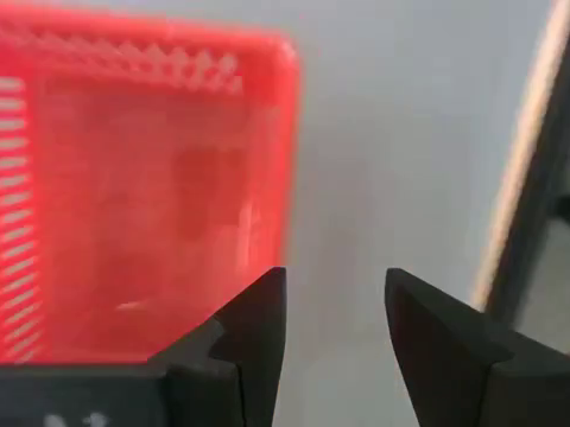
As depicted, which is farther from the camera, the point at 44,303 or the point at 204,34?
the point at 44,303

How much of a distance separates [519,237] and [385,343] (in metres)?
0.09

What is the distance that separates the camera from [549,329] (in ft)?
0.66

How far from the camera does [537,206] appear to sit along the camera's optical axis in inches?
7.25

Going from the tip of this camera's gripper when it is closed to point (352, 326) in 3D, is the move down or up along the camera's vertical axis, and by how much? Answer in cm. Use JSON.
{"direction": "down", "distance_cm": 3.8}

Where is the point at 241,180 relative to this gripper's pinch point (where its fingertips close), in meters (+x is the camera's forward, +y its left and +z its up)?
(0.066, 0.035, 0.035)

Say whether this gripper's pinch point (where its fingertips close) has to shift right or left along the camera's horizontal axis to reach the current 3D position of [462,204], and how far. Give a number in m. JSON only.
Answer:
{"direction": "right", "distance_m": 0.071}

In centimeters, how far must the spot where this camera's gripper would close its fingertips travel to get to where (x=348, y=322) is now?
9.5

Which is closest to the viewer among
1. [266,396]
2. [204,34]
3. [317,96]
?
[266,396]

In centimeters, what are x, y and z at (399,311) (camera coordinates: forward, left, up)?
(9.1, -2.8, -2.4)

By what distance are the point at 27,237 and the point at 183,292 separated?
7.1 cm

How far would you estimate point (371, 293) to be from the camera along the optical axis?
0.630 ft

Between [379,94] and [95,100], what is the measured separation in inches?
4.77

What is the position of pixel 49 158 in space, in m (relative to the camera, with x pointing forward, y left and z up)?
(0.168, 0.101, 0.024)

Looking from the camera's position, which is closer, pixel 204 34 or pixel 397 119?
pixel 204 34

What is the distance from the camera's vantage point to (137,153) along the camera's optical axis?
0.17 m

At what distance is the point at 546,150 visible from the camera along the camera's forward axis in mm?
177

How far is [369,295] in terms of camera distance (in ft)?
0.63

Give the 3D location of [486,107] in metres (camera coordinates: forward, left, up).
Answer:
(0.172, -0.092, 0.049)

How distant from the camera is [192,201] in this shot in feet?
0.58

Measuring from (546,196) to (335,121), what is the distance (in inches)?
4.42

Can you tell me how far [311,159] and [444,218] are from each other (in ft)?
0.24

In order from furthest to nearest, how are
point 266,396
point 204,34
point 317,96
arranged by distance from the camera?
point 317,96, point 204,34, point 266,396

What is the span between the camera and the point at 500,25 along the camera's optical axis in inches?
6.43

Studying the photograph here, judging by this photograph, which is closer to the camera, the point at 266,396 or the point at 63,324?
the point at 266,396

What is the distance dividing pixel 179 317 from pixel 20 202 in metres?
0.09

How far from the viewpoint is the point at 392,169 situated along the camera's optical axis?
0.18 meters
